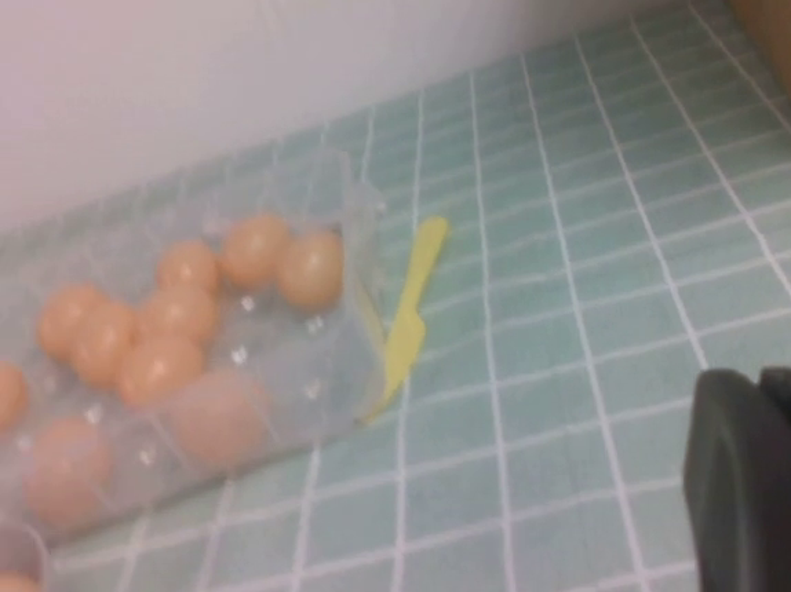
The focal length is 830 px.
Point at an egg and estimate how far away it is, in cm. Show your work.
Pixel: (72, 455)
Edge pixels: (54, 526), (83, 419)
Size in pixels = sqrt((83 - 54)^2 + (526 - 419)^2) = 111 px
Real size: about 5.5 cm
Depth = focal length * real size / size in pixels = 830 * 5.5 / 111 = 41.1 cm
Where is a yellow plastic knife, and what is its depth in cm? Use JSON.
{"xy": [405, 337], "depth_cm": 45.5}
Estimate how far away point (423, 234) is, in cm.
53.3
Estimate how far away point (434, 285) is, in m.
0.490
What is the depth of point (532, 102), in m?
0.652
